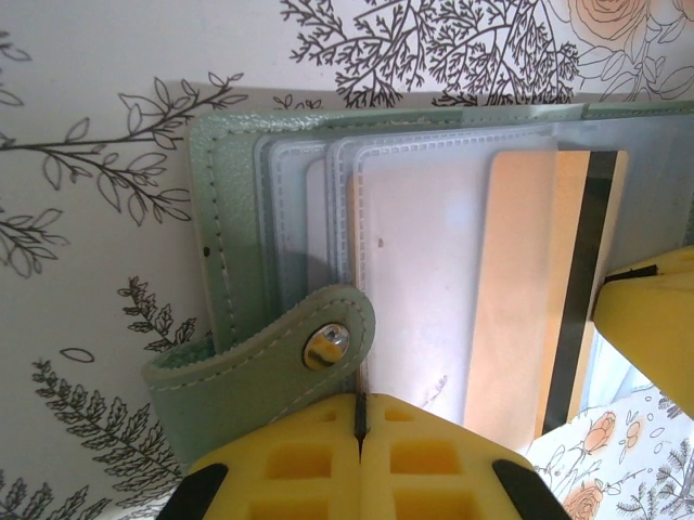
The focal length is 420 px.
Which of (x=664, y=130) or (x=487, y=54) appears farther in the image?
(x=664, y=130)

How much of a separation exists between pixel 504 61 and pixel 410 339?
0.069 meters

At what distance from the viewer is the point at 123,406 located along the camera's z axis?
0.259ft

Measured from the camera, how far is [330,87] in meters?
0.082

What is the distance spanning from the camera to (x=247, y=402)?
74mm

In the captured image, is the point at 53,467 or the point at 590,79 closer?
the point at 53,467

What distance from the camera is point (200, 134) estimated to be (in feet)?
0.226

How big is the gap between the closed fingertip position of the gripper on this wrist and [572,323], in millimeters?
71

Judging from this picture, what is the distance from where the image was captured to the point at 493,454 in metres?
0.065

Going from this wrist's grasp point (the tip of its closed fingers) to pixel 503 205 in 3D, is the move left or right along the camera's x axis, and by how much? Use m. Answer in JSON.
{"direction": "right", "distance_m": 0.034}

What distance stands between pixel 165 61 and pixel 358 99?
36 mm

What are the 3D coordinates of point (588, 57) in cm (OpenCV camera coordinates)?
(6.4, -5.4, 11.2)

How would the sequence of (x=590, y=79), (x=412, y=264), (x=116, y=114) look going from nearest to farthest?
1. (x=116, y=114)
2. (x=412, y=264)
3. (x=590, y=79)

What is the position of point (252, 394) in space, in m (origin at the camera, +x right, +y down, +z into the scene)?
(-0.017, 0.023, 0.074)

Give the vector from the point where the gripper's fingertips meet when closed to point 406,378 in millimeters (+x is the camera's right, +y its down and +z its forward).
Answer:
(11, -7, 4)

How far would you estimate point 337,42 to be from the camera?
8.0 cm

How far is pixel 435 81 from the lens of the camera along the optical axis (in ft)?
0.303

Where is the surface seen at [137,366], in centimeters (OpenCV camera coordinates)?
(-4.0, 2.0, 7.8)

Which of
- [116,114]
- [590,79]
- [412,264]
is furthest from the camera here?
[590,79]

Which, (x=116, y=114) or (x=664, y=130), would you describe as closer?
(x=116, y=114)

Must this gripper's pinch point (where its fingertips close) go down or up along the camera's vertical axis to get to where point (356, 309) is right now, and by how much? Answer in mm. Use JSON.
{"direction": "up", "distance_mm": 25}

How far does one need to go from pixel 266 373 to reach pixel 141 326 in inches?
0.98

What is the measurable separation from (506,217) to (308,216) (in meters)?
0.050

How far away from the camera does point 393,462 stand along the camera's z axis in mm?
70

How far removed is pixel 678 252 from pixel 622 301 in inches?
1.39

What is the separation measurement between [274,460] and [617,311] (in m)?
0.102

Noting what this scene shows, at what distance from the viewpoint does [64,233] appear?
0.222ft
